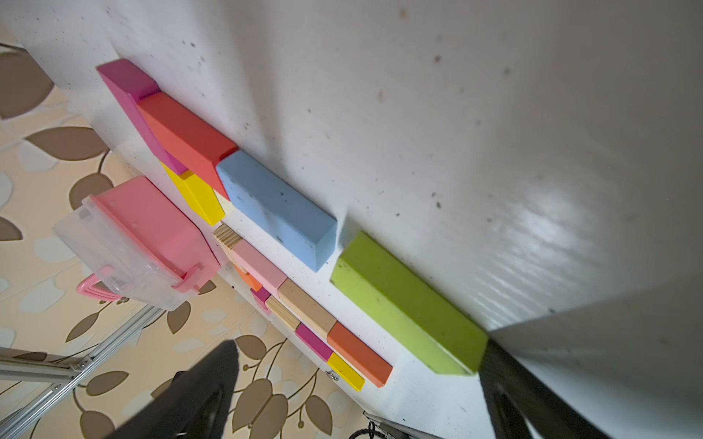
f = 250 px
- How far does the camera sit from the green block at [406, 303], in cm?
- 8.6 centimeters
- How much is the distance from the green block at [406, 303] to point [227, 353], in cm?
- 6.7 centimeters
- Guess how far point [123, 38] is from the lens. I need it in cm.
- 11.7 centimeters
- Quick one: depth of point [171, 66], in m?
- 0.105 meters
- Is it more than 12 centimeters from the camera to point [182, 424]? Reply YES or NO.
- NO
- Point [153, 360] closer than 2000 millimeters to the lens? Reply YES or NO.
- YES
